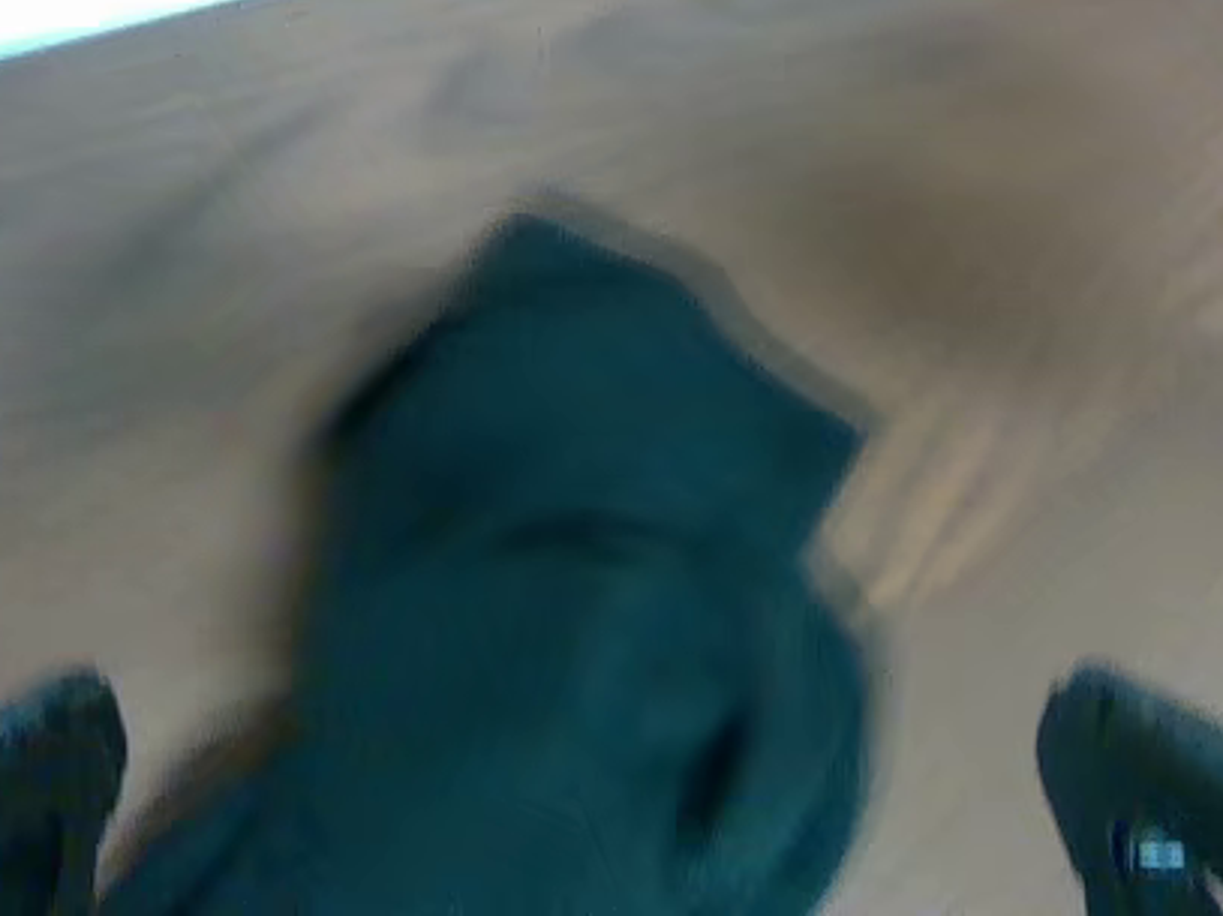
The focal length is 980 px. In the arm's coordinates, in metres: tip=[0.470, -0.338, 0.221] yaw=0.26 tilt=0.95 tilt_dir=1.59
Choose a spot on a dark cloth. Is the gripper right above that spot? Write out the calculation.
Dark cloth: pixel (575, 746)
Where the gripper would land: (360, 803)
Gap right in the image ≈ 0.055 m
Gap up in the image ≈ 0.014 m
Image right, in the arm's axes = (cos(yaw), sin(yaw)) = (cos(0.26), sin(0.26)) = (0.966, 0.257)
Image up, in the arm's axes = (-sin(yaw), cos(yaw)) = (-0.257, 0.966)
Move = gap right × image right + gap up × image up = 0.055 × (0.966, 0.257) + 0.014 × (-0.257, 0.966) = (0.050, 0.028) m
Goal = tip + move = (0.470, -0.338) + (0.050, 0.028) = (0.520, -0.310) m
Distance to move = √(0.050² + 0.028²) = 0.057 m
Lined up (within 0.02 m)? 0.057 ≥ 0.02, so no
